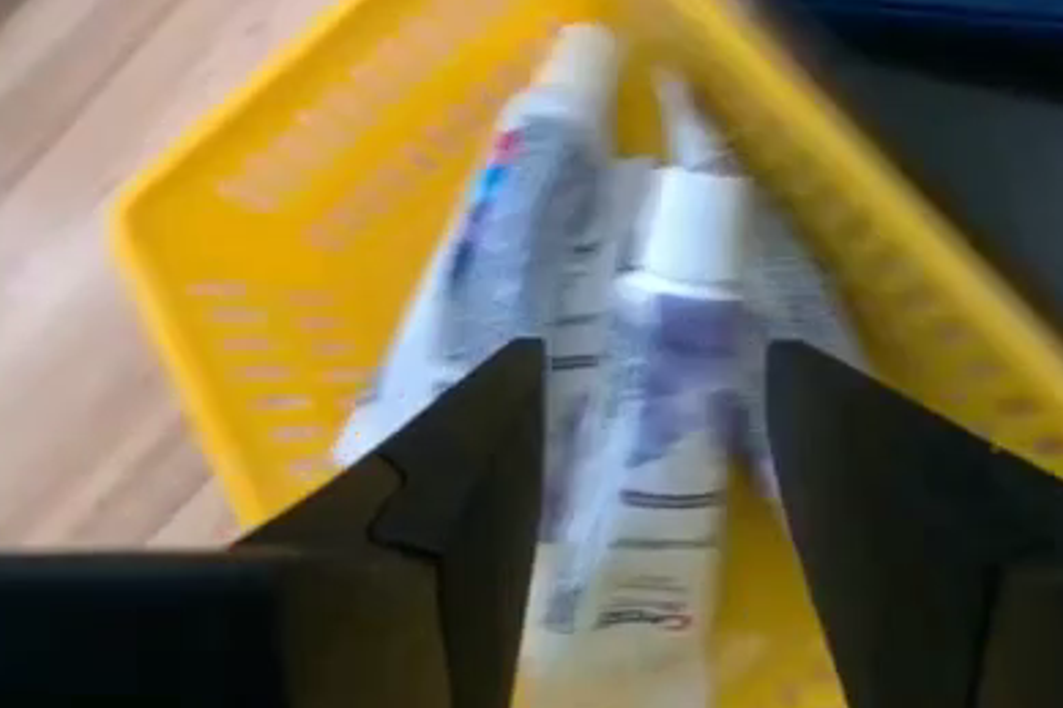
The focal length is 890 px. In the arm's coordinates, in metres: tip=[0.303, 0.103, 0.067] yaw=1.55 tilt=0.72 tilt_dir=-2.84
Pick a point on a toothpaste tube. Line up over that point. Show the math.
Toothpaste tube: at (627, 416)
Going straight down, the gripper lands at: (708, 423)
Error right in the image: about -0.013 m
Error up in the image: about 0.002 m
Image right, in the arm's axes = (cos(yaw), sin(yaw)) = (cos(1.55), sin(1.55)) = (0.021, 1.000)
Image up, in the arm's axes = (-sin(yaw), cos(yaw)) = (-1.000, 0.021)
Move = error right * image right + error up * image up = -0.013 * (0.021, 1.000) + 0.002 * (-1.000, 0.021) = (-0.002, -0.013) m
Goal = tip + move = (0.303, 0.103) + (-0.002, -0.013) = (0.301, 0.090) m
Distance to move = sqrt((-0.002)^2 + (-0.013)^2) = 0.013 m
Lined up before moving (within 0.02 m)? 0.013 < 0.02, so yes
